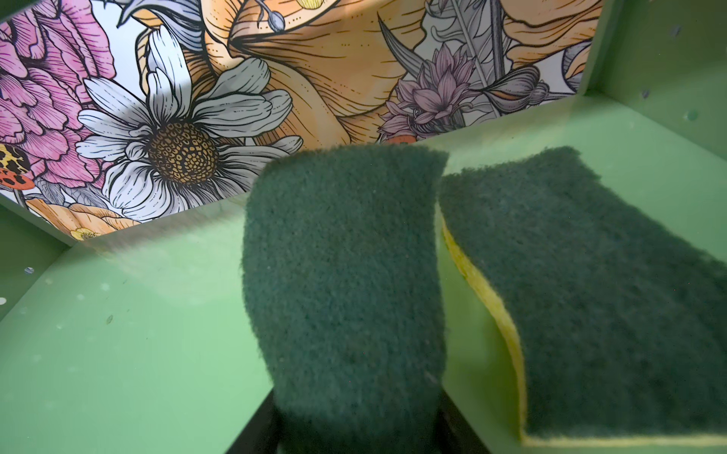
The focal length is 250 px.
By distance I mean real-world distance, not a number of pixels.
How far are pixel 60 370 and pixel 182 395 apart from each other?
0.353 ft

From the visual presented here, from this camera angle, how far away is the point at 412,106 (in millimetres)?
304

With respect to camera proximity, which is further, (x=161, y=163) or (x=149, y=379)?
(x=161, y=163)

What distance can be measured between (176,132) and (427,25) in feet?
1.026

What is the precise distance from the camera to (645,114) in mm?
157

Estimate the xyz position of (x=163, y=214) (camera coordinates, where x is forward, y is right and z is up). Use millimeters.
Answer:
(416, -316, 40)

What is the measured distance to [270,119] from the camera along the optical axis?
1.019ft

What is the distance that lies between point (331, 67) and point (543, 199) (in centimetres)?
25.1

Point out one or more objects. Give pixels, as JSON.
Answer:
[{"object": "dark-green-topped sponge", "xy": [345, 274]}]

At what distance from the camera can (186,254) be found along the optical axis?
0.655ft

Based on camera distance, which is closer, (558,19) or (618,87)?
(618,87)

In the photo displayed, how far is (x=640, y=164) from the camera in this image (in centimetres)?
13.8

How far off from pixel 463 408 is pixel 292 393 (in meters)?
0.065

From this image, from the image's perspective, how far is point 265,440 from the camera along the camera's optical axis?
64mm

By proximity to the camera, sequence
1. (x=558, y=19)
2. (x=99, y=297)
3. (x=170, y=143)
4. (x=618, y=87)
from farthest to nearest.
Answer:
(x=170, y=143) → (x=558, y=19) → (x=99, y=297) → (x=618, y=87)

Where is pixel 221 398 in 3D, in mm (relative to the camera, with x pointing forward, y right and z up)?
(122, -64, -71)

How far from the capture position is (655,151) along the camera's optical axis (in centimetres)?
14.0

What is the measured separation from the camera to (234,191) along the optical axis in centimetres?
38.6
